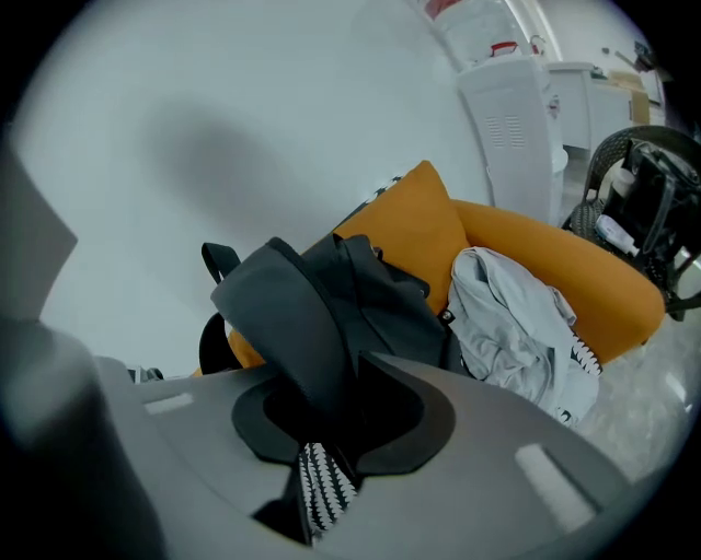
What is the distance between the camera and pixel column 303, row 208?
Approx. 42.9 cm
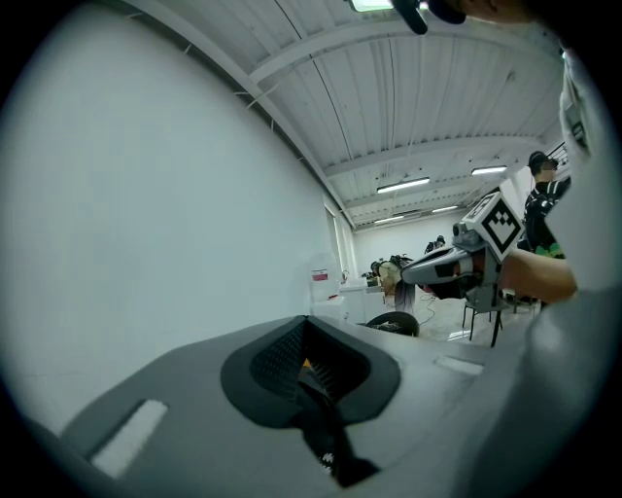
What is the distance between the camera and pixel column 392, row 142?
Approx. 190.1 cm
